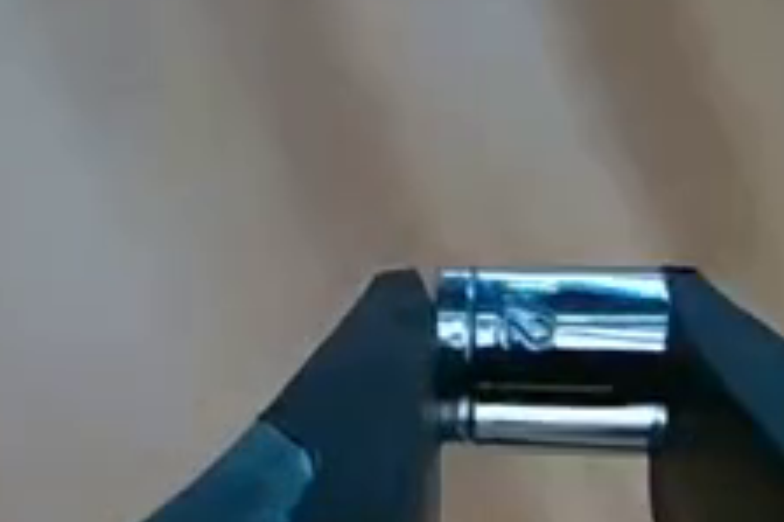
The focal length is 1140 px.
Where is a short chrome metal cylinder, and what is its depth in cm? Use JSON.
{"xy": [551, 334], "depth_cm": 9.8}
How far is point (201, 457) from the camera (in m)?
0.25
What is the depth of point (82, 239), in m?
0.25
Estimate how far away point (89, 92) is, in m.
0.26
